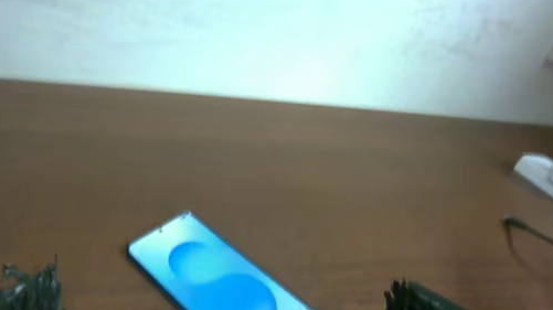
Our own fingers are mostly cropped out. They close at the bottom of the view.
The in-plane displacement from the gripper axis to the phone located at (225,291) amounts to 0.4 cm left and 14.1 cm down.
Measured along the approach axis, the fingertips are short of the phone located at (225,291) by 14.3 cm.
